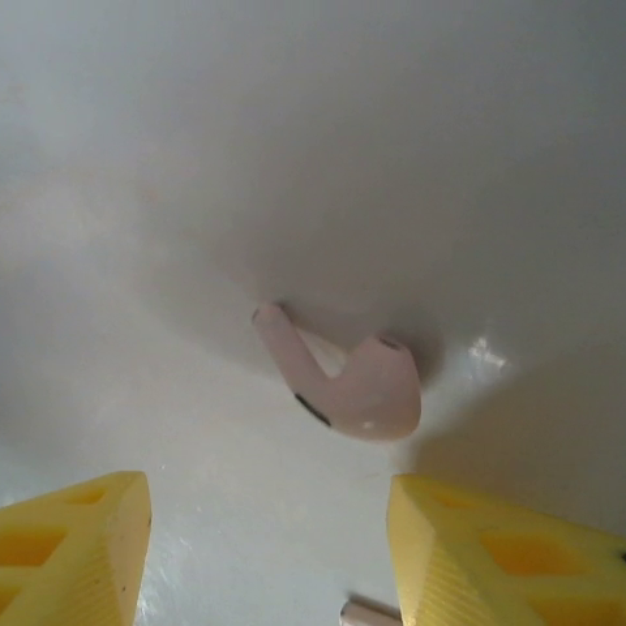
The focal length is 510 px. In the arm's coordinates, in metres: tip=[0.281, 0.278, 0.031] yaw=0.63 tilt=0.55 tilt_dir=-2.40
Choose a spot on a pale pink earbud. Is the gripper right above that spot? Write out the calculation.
Pale pink earbud: pixel (350, 385)
Where the gripper would land: (309, 443)
Gap right in the image ≈ 0.011 m
Gap up in the image ≈ 0.027 m
Image right, in the arm's axes = (cos(yaw), sin(yaw)) = (cos(0.63), sin(0.63)) = (0.808, 0.589)
Image up, in the arm's axes = (-sin(yaw), cos(yaw)) = (-0.589, 0.808)
Move = gap right × image right + gap up × image up = 0.011 × (0.808, 0.589) + 0.027 × (-0.589, 0.808) = (-0.007, 0.028) m
Target = tip + move = (0.281, 0.278) + (-0.007, 0.028) = (0.274, 0.306) m
Distance to move = √((-0.007)² + 0.028²) = 0.029 m
Lined up (within 0.02 m)? 0.029 ≥ 0.02, so no
